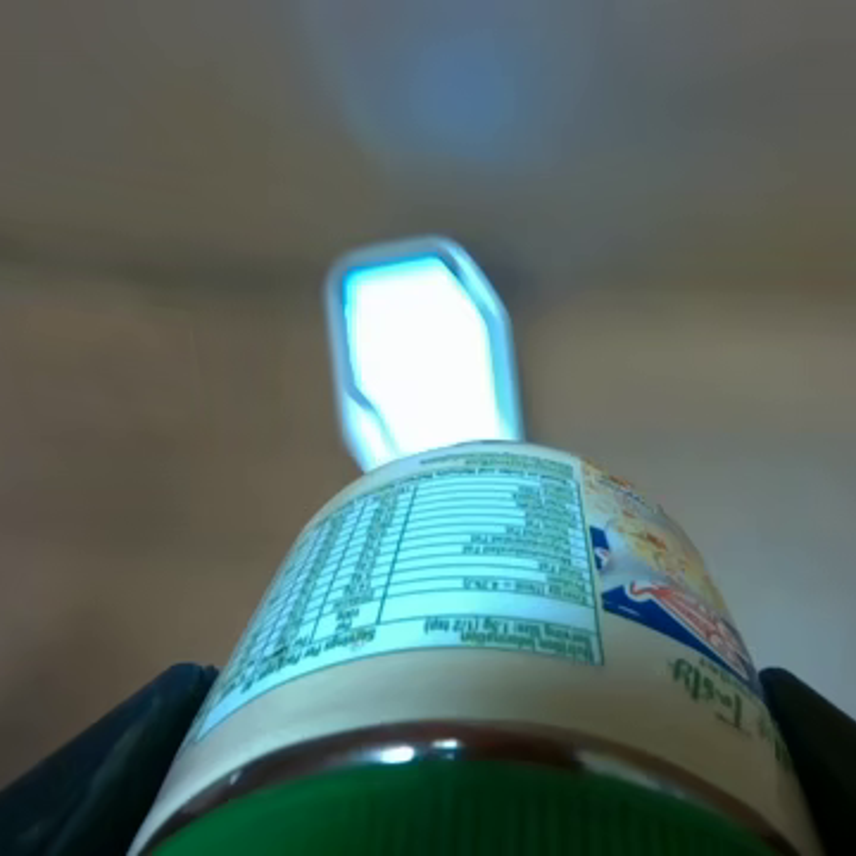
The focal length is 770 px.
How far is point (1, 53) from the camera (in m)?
0.434
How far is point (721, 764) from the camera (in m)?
0.067
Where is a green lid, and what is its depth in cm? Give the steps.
Location: (433, 807)
Opposite edges: (215, 808), (707, 808)
Size in the image = 707 - 215 = 492 px
True size ≈ 4.0 cm
Distance from the camera = focal length · true size / size in the image = 770 · 4.0 / 492 = 6.3 cm
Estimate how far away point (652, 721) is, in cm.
6.7
